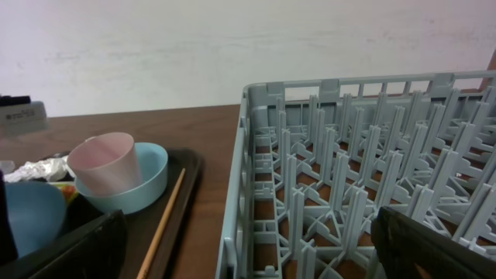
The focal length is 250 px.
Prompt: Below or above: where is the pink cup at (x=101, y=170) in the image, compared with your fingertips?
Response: Above

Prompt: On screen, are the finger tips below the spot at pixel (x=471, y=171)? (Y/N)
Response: Y

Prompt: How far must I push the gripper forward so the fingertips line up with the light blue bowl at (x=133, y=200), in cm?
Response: Roughly 17.6 cm

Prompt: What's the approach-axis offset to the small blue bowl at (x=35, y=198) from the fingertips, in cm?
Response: Roughly 18.2 cm

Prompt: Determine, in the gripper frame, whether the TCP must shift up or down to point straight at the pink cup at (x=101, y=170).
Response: Down

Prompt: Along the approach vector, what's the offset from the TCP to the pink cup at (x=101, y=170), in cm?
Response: Roughly 16.3 cm

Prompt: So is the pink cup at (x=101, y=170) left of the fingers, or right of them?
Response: Left

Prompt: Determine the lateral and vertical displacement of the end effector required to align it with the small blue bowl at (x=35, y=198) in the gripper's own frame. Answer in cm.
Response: Left: 26.9 cm, then down: 13.0 cm

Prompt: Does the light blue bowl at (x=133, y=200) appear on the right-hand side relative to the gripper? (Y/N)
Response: N

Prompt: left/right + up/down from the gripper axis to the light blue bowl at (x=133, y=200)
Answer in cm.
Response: Left: 13.9 cm, then down: 12.6 cm

